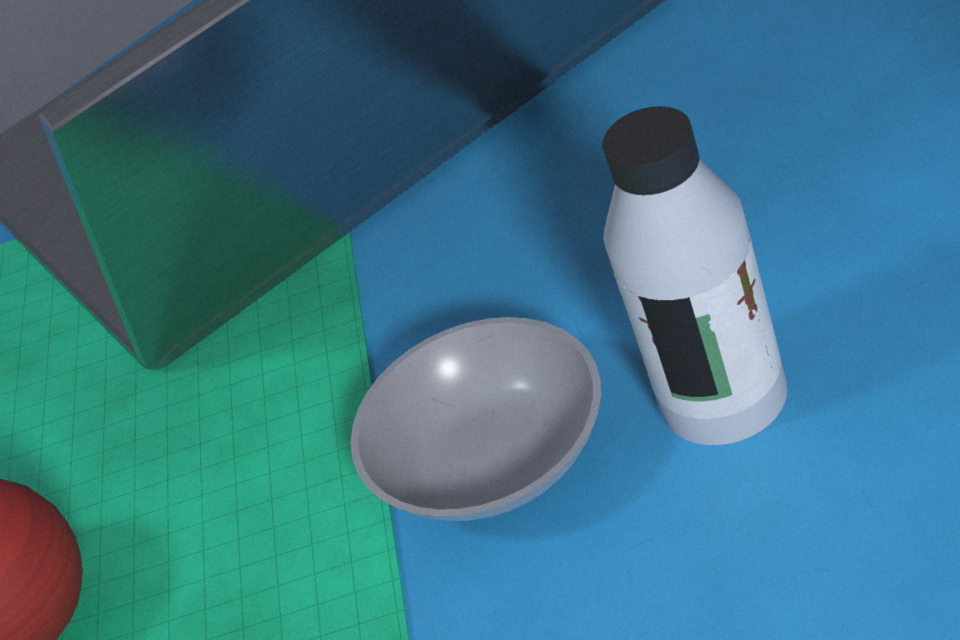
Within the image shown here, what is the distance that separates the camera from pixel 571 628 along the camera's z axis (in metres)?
0.573

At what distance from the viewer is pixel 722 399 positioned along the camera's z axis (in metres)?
0.594

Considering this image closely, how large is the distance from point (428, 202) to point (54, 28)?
6.294 ft

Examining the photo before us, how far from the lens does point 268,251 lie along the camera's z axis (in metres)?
0.720

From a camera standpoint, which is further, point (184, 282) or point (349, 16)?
point (184, 282)

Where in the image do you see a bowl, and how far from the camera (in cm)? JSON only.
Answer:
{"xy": [477, 419], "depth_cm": 65.2}

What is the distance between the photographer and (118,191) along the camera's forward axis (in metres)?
0.586

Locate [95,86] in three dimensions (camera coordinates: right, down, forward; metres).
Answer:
(-0.124, -0.076, 0.532)

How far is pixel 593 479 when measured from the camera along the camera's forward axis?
618 millimetres

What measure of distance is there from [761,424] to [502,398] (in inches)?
4.19

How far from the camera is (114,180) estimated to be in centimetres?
57.8

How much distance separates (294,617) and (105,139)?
0.621ft

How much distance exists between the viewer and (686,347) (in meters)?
0.576

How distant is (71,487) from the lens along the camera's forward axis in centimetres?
69.7

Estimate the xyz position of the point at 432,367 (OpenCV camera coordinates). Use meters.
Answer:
(-0.019, 0.019, 0.659)

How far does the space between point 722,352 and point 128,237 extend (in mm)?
225

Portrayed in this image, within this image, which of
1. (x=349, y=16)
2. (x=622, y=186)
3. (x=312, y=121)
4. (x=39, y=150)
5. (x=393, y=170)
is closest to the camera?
(x=622, y=186)

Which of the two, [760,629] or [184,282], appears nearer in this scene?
[760,629]
